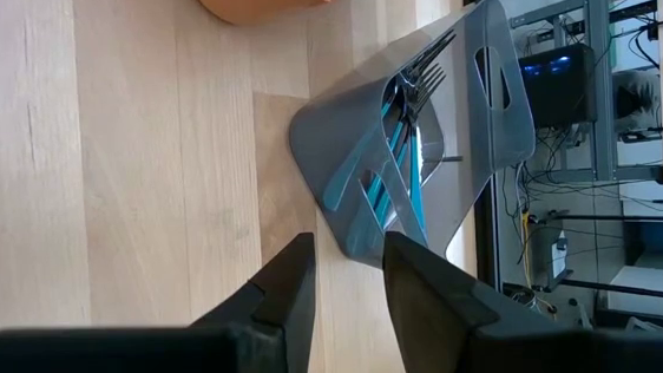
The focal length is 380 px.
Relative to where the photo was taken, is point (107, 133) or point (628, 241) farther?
point (628, 241)

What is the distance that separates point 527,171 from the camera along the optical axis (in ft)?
9.25

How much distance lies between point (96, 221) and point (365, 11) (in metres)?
0.25

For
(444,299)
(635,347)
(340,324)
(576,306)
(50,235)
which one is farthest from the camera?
(576,306)

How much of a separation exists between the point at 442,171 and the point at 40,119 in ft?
1.05

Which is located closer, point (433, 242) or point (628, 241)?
point (433, 242)

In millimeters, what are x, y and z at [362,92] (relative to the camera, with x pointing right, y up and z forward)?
(16, 50, 206)

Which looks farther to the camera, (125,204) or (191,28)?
(191,28)

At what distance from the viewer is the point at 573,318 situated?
3.31 meters

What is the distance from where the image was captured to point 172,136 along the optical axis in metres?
0.20

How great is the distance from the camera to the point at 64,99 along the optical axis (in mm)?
161

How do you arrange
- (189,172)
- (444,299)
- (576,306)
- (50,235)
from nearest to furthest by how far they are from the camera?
(444,299)
(50,235)
(189,172)
(576,306)

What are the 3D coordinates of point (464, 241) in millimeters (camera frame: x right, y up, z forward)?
(142, -59, 417)

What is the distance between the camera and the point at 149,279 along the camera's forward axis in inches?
7.20

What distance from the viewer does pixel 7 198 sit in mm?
145

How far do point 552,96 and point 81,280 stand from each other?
287.8 cm

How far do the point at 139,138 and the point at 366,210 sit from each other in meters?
0.13

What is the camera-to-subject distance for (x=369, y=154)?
0.21 metres

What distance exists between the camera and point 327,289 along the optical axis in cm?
27.0

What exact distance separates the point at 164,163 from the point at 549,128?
9.420ft

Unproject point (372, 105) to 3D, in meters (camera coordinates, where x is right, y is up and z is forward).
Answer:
(0.020, 0.041, 0.197)

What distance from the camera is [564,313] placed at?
124.27 inches

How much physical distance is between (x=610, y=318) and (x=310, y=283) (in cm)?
435.8
